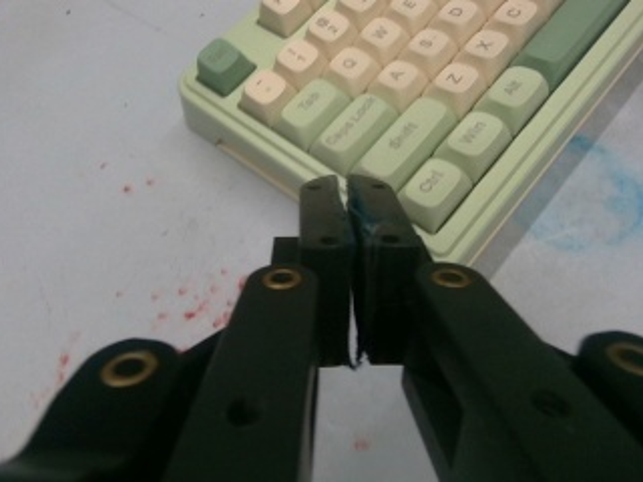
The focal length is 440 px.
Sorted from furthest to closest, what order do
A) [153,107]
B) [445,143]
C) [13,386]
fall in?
1. [153,107]
2. [13,386]
3. [445,143]

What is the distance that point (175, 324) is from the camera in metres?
0.171

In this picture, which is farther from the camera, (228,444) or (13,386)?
(13,386)

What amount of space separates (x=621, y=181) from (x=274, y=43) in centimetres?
14.7

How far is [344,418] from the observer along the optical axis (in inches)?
5.63

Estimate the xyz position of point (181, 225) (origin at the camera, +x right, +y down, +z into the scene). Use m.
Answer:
(-0.061, -0.007, 0.191)

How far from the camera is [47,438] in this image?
1.99 inches

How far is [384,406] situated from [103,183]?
0.167 m

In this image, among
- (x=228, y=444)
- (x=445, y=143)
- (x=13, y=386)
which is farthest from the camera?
(x=13, y=386)

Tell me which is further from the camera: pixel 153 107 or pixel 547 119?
pixel 153 107

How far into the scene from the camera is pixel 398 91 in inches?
6.23

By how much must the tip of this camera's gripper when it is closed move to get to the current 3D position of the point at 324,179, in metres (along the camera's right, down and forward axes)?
(-0.004, -0.012, 0.013)

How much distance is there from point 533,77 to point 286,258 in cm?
11.4

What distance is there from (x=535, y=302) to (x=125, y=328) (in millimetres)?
154

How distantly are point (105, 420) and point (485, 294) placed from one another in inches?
2.36

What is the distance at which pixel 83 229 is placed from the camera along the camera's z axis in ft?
0.663

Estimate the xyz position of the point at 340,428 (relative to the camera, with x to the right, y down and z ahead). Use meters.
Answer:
(0.006, 0.061, 0.142)

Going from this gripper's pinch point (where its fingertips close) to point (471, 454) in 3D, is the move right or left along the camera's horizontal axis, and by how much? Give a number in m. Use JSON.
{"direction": "right", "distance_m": 0.016}

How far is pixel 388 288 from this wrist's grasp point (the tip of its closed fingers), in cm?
2.7

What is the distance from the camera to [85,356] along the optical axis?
0.569 ft

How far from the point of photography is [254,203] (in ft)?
0.617

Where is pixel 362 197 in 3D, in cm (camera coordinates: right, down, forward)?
(1.0, -1.0, 10.4)

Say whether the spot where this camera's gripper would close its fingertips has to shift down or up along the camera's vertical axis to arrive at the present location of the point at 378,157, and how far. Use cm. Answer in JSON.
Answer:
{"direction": "up", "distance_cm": 2.4}

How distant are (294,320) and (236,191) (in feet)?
0.437

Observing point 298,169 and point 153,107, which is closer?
point 298,169

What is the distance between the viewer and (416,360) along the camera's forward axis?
0.083 metres

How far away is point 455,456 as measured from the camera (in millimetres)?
67
